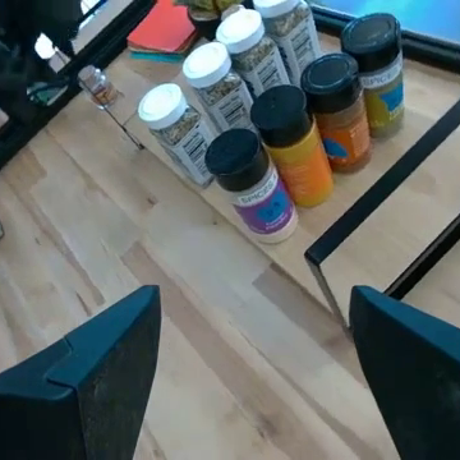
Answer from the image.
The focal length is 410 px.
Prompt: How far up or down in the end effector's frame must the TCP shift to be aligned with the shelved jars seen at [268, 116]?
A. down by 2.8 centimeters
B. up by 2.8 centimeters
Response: B. up by 2.8 centimeters

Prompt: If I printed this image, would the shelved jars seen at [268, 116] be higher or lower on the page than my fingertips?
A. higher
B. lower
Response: A. higher

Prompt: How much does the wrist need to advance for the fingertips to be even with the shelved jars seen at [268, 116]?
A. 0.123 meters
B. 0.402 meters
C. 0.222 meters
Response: C. 0.222 meters

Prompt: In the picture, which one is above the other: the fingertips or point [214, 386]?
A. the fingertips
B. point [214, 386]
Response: A. the fingertips

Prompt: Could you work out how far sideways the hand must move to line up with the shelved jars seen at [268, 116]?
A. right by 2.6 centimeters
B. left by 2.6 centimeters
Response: A. right by 2.6 centimeters

